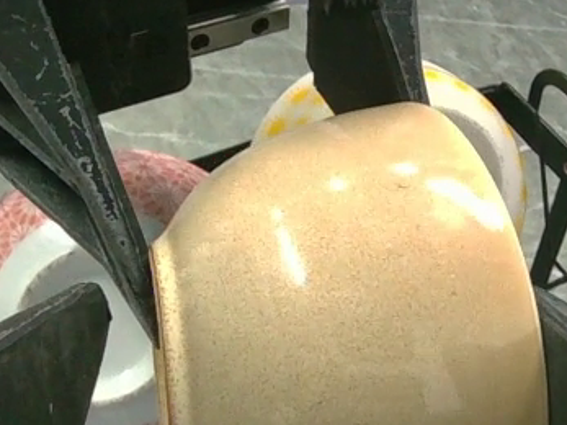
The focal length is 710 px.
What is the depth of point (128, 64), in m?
0.195
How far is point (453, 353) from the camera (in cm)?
12.0
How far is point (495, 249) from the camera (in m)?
0.126
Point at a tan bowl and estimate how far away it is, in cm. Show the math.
Location: (352, 375)
Edges: (156, 369), (540, 339)
Size in pixels = sqrt((540 - 156)^2 + (369 - 339)^2) = 385 px
Physical size ≈ 7.1 cm
Distance from the camera = focal length * physical size / size in pixels = 710 * 7.1 / 385 = 13.1 cm
